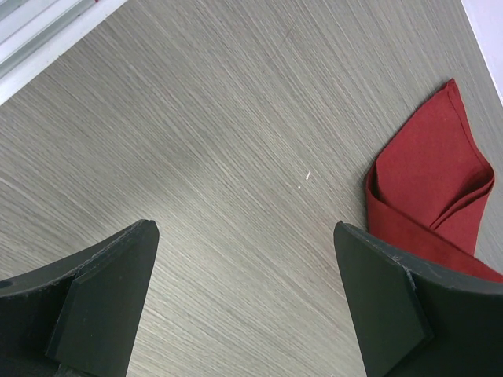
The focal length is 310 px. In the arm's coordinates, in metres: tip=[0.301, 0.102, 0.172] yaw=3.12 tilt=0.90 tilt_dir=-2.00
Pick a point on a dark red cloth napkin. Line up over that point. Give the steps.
Dark red cloth napkin: pixel (430, 181)
Going straight down, the gripper lands at: (171, 198)
Error right in the picture ≈ 0.380 m
Error up in the picture ≈ 0.008 m
Picture right, in the arm's axes = (cos(yaw), sin(yaw)) = (cos(3.12), sin(3.12)) = (-1.000, 0.022)
Picture up, in the arm's axes = (-sin(yaw), cos(yaw)) = (-0.022, -1.000)
Move = error right * picture right + error up * picture up = 0.380 * (-1.000, 0.022) + 0.008 * (-0.022, -1.000) = (-0.380, 0.000) m
New position = tip + move = (0.301, 0.102) + (-0.380, 0.000) = (-0.079, 0.102) m
Distance to move = sqrt((-0.380)^2 + 0.000^2) = 0.380 m
Lined up to begin with (within 0.02 m)? 0.380 >= 0.02, so no
